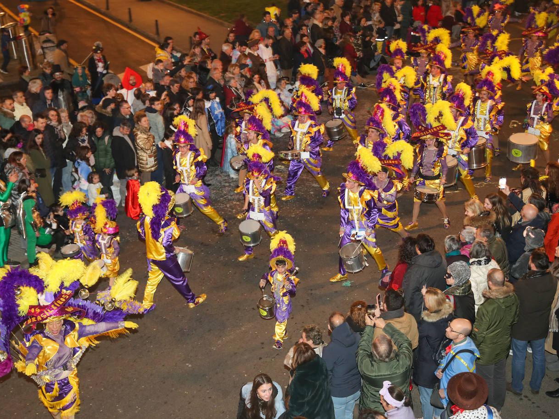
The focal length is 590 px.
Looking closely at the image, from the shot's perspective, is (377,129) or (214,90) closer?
(377,129)

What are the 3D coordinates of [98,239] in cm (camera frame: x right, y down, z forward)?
(-277, 46, 899)

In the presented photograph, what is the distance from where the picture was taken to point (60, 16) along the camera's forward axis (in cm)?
2658

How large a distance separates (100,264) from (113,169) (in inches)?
134

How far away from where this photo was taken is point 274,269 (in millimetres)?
7918

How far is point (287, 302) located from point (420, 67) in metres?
9.03

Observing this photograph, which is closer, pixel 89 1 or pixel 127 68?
pixel 127 68

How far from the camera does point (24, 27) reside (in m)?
18.8

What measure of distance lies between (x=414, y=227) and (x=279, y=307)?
162 inches

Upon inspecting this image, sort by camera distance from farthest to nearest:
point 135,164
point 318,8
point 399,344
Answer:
point 318,8, point 135,164, point 399,344

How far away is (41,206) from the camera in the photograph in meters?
10.8

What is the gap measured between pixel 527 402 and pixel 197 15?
23307 mm

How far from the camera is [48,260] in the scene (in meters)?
6.60

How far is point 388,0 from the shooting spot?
781 inches

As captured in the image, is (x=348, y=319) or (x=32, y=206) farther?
(x=32, y=206)

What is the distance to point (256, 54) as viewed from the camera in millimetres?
15561

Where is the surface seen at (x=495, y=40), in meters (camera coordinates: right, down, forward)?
(6.14, -4.82, 16.96)

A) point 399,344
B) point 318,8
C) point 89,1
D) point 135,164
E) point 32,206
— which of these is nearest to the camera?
point 399,344

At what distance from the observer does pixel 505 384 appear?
23.5 ft

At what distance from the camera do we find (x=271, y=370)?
8.02 metres

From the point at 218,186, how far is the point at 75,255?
4201 mm

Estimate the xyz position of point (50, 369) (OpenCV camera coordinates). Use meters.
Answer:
(-2.54, 1.77, 6.48)

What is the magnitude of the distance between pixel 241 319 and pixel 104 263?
228 cm
